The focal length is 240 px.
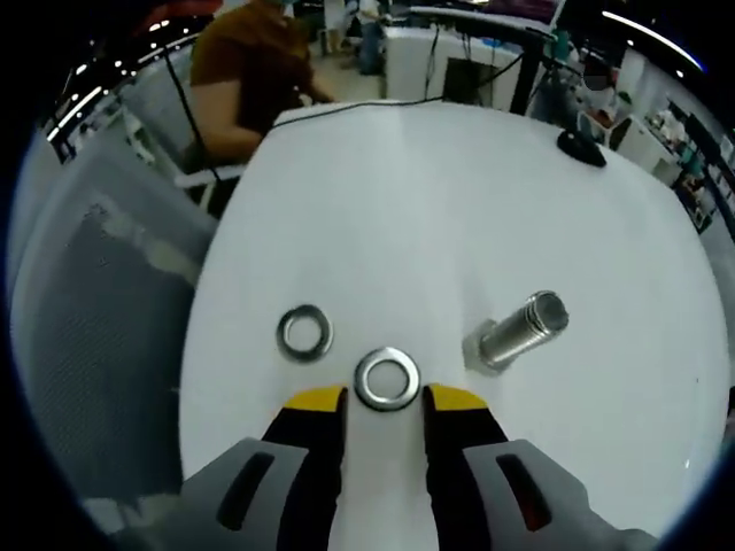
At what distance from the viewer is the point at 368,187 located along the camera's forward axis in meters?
0.19

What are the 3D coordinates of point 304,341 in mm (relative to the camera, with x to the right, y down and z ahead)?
(-41, 35, 134)

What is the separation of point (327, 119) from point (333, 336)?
0.27 meters

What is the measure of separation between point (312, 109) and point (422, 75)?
5.620 feet

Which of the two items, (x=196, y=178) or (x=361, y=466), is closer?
(x=361, y=466)

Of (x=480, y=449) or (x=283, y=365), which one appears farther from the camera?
(x=283, y=365)

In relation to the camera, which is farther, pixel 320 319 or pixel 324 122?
pixel 324 122

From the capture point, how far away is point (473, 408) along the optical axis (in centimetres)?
7.8

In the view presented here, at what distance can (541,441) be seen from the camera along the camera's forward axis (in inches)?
3.78

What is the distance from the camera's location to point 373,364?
126 mm

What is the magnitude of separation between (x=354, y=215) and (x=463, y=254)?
0.275ft

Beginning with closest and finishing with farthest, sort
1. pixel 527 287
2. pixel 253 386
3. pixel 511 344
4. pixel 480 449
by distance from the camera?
pixel 480 449 < pixel 511 344 < pixel 253 386 < pixel 527 287

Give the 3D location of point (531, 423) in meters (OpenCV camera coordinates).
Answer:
(0.091, 0.084, 0.103)

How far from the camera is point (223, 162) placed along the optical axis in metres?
0.43

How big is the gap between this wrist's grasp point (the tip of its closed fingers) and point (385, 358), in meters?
0.02

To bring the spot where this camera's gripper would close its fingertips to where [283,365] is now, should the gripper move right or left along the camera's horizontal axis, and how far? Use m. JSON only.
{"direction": "left", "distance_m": 0.057}

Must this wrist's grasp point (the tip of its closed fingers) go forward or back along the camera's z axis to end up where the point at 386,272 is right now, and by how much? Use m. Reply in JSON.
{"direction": "forward", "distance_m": 0.028}

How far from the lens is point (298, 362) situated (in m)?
0.13

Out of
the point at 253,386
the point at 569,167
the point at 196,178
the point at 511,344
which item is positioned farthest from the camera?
the point at 196,178

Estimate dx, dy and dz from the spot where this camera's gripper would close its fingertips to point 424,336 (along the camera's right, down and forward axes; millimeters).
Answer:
(24, -30, 7)

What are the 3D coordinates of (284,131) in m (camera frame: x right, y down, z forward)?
(-0.117, -0.191, 0.255)

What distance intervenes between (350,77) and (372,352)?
11.581ft

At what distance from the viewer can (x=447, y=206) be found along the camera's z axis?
17.9 cm

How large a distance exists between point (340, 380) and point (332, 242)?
0.09 meters

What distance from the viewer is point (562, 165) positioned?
8.60 inches

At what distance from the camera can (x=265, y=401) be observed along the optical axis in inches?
4.61

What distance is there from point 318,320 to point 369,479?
0.315ft
